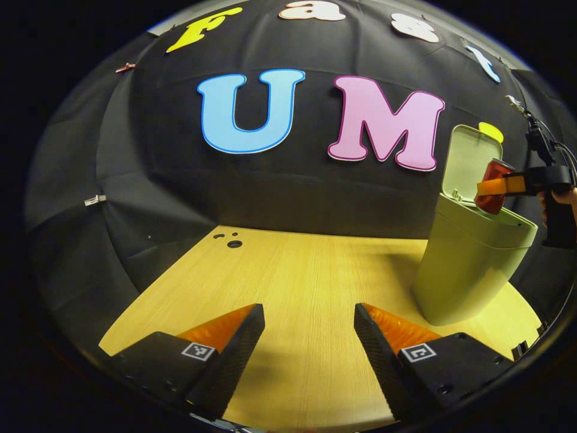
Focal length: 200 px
### Report the depth value at the point at (410,292). Use a full sentence.
The photo places the point at (410,292) at a depth of 39.9cm.

### What's the camera's distance to the point at (415,156)? Tell me briefly.
The depth at the point at (415,156) is 47.8cm.

### Estimate the extra distance from the camera to the point at (184,173) compared with the point at (274,128). Use a full sentence.
The extra depth of the point at (184,173) over the point at (274,128) is 9.7cm.

### When you look at this photo, can you tell me which of the two, the point at (164,123) or the point at (424,266), is positioned farther away from the camera that took it? Use a full sentence.
In this photo, of the point at (164,123) and the point at (424,266), the more distant one is the point at (164,123).

### does the point at (252,151) sit further than 20cm away from the lens
True or false?
True.

### How far is the point at (274,128) from the point at (252,151)? Use a full sentence.
Measured point to point, the point at (274,128) and the point at (252,151) are 9.9cm apart.

